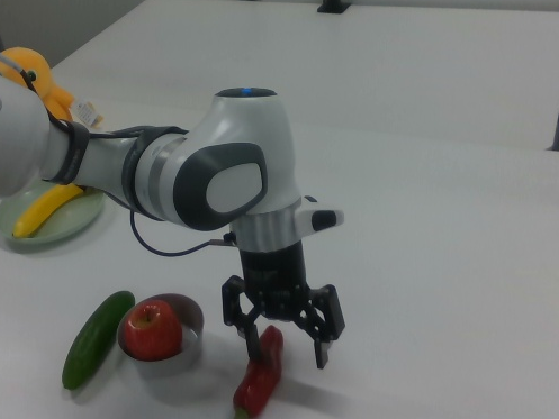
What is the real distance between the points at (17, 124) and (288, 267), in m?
0.37
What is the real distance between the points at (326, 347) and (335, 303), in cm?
5.6
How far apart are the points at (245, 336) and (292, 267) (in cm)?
13.4
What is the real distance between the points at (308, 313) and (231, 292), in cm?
9.7
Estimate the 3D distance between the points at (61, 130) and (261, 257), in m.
0.26
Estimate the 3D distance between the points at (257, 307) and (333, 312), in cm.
9.2
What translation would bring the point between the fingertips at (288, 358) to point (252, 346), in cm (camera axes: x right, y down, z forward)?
-4.4, -1.3, 0.9
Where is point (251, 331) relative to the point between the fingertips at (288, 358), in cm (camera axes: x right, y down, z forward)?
-4.6, -3.2, 0.7
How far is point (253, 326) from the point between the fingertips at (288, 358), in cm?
5.8
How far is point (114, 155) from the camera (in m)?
0.73
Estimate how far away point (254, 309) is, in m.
0.82
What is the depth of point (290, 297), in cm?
79.9
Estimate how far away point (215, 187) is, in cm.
66.8
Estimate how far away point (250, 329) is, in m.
0.85
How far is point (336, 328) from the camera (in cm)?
78.8
